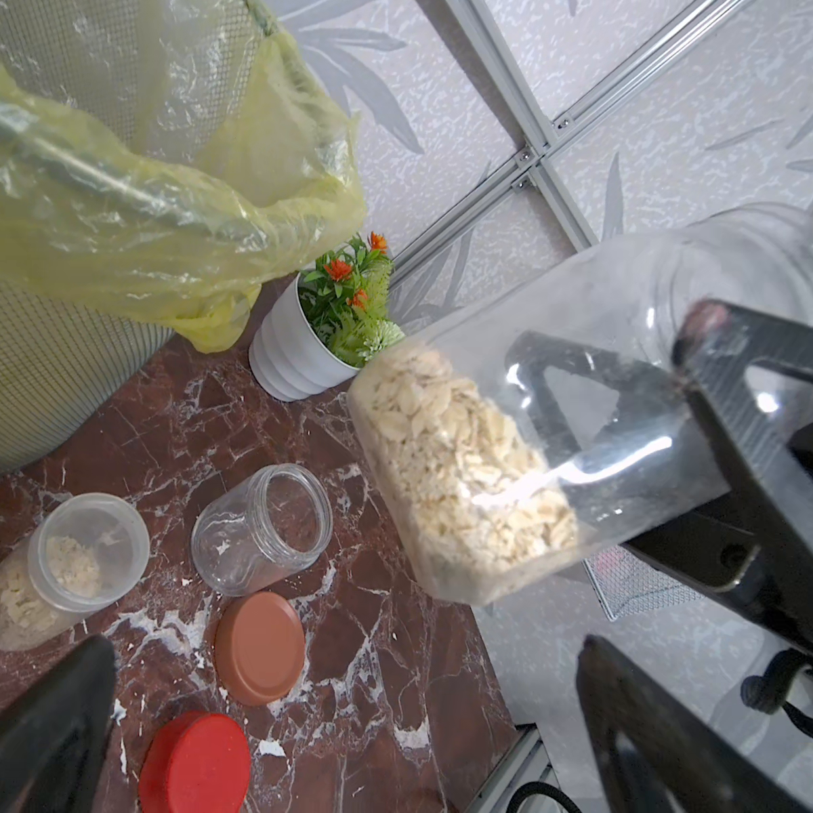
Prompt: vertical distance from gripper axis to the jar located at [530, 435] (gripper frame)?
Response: 3.6 centimeters up

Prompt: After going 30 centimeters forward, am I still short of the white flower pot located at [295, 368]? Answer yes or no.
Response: yes

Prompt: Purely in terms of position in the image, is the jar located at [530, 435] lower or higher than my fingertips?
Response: higher

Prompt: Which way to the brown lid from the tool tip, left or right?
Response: left

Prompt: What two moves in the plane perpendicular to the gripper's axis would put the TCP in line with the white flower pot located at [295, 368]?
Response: 6.1 centimeters left, 11.0 centimeters down

